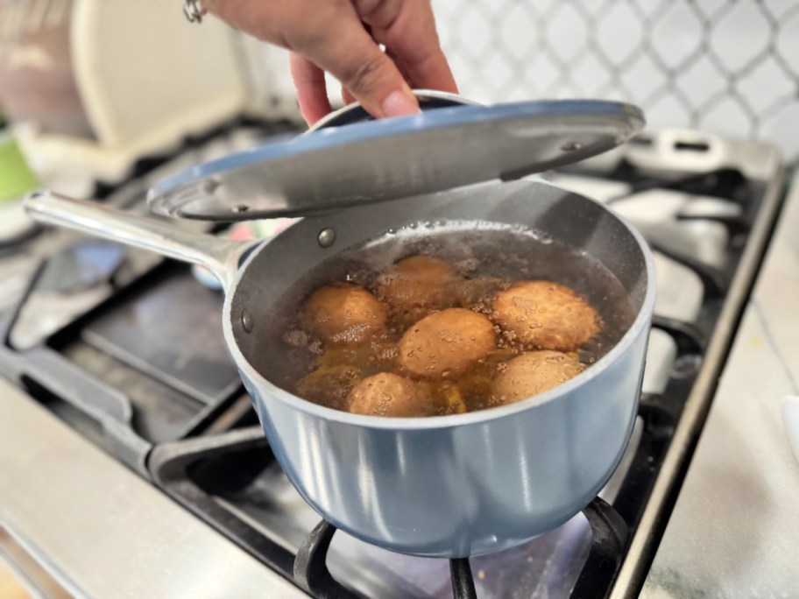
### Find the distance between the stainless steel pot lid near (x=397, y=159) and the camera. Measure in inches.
About 16.8 inches.

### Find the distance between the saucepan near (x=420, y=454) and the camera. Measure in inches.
About 16.3 inches.

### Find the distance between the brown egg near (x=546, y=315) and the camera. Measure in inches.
About 20.8 inches.

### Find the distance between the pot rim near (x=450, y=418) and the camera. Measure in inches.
About 15.9 inches.

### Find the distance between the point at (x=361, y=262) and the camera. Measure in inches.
About 23.8 inches.

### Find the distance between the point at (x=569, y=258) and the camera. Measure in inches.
About 22.7 inches.

